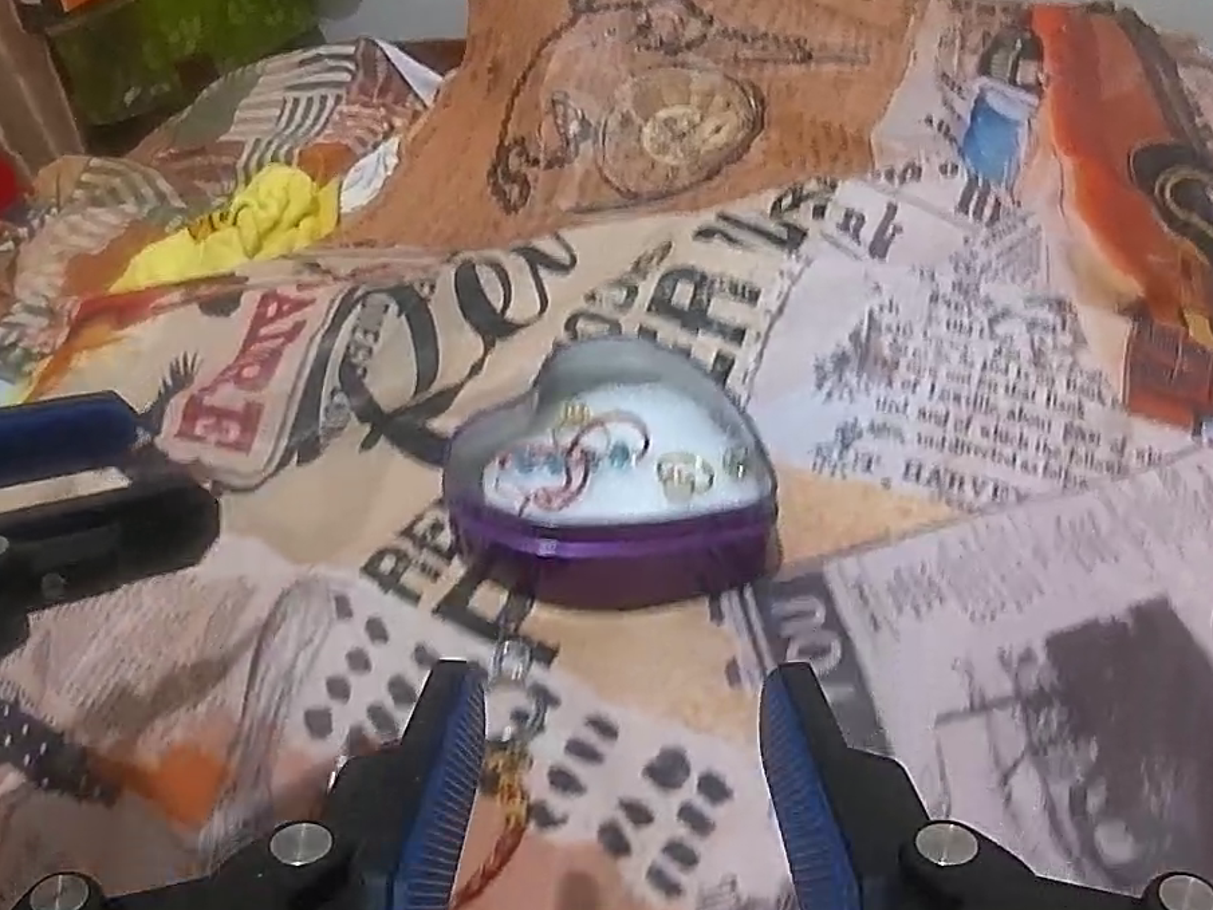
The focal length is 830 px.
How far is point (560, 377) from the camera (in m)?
0.29
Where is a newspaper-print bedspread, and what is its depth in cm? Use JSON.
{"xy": [1066, 508], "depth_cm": 25.9}
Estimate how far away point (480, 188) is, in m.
0.60
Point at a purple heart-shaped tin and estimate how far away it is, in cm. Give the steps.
Position in the image: (626, 484)
Edges: (446, 502), (763, 449)
Apparent span = √((763 − 446)² + (502 − 449)²) = 321 px
Physical span ≈ 9.9 cm
Distance from the camera = focal length × physical span / apparent span = 830 × 9.9 / 321 = 25.6 cm
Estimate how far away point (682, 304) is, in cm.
33.4
